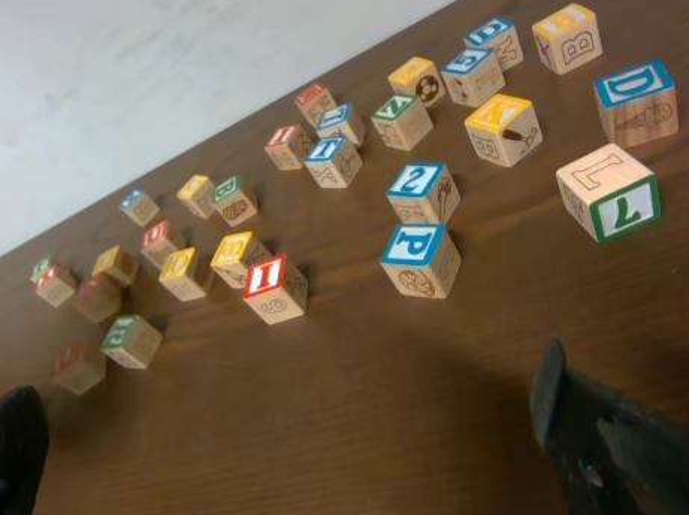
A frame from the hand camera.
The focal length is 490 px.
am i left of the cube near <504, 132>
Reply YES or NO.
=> YES.
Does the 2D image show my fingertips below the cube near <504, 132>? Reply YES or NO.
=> YES.
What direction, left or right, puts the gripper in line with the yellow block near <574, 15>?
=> Right.
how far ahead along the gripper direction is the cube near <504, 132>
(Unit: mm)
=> 223 mm.
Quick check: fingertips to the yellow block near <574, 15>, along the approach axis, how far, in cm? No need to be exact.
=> 29 cm.
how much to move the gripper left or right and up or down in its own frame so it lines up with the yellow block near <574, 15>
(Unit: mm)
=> 196 mm to the right / 77 mm up.
